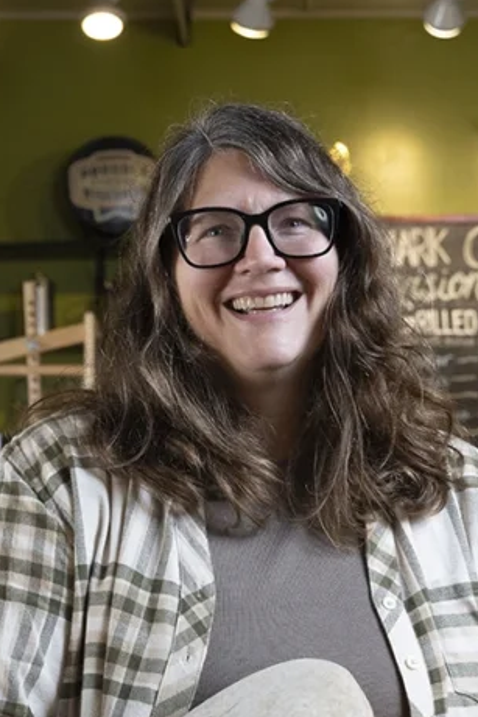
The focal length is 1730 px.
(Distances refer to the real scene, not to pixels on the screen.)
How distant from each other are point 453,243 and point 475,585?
15.5 ft

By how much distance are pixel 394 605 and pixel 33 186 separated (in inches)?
199

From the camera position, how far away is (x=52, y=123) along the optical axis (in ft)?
20.6

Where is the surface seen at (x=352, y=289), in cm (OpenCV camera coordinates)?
(10, -6, 153)

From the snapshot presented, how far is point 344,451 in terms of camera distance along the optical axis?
1.42 metres

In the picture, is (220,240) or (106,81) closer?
(220,240)

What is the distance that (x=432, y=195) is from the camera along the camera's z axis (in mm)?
6203

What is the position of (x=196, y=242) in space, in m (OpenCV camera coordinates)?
(-0.03, -0.09, 1.44)

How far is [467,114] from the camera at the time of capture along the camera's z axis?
6.24m

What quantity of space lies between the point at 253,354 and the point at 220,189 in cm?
14

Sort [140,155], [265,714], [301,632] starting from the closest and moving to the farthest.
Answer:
[265,714], [301,632], [140,155]

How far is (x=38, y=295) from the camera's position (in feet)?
14.4

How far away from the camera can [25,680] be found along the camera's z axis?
4.05 feet

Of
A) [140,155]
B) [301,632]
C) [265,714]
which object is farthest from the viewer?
[140,155]

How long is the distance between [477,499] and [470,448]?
71 mm

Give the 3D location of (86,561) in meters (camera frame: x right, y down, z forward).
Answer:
(-0.12, 0.15, 1.31)

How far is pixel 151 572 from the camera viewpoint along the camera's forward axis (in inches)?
51.5

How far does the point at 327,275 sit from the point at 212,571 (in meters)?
0.28

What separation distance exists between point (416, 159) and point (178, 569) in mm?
5021

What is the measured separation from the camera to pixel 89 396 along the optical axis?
1469 millimetres

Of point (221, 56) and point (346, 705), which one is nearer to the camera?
point (346, 705)

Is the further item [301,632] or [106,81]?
[106,81]

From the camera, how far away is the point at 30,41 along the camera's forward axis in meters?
6.32
